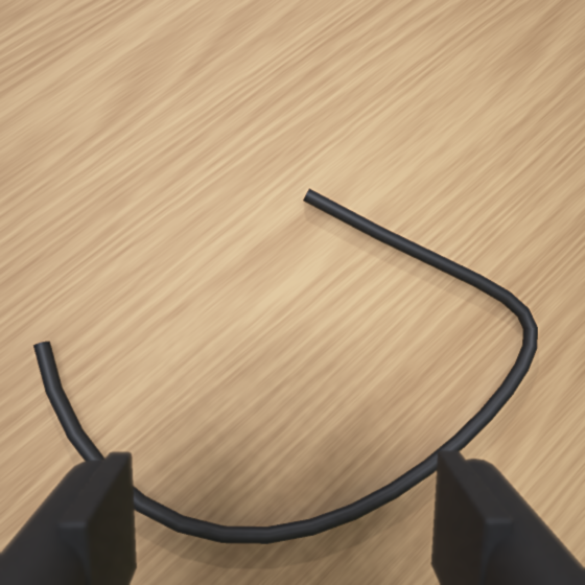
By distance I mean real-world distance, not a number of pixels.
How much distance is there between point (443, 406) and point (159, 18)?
0.776 feet

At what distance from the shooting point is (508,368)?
0.229 m

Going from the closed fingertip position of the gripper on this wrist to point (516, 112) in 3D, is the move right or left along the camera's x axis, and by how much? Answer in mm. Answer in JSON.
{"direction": "right", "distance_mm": 120}

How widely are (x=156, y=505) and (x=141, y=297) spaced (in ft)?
0.292

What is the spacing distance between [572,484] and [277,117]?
0.226 m

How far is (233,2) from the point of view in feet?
0.806

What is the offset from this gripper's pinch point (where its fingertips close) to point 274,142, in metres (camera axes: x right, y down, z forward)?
(-0.008, -0.119, 0.136)

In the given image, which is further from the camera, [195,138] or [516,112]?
[516,112]

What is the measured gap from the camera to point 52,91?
228mm

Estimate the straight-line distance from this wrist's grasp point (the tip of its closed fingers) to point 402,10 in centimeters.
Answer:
25.8

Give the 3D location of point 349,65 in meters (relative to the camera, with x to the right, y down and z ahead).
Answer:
(0.030, -0.118, 0.247)

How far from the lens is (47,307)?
0.692ft

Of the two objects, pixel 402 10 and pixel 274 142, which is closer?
pixel 274 142

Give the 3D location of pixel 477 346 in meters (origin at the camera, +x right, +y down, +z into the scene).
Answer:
(0.089, 0.026, 0.229)

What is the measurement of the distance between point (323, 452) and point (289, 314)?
0.064 meters

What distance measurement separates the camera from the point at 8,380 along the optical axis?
0.670ft

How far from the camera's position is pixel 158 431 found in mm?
207

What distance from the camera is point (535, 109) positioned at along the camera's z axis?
254 millimetres

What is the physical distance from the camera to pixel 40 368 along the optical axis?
0.201 metres

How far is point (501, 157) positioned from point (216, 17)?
164 mm

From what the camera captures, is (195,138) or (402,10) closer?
(195,138)

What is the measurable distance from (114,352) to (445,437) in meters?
0.155

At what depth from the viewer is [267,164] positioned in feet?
0.764

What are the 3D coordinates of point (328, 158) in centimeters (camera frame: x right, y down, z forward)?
(1.8, -6.7, 23.7)
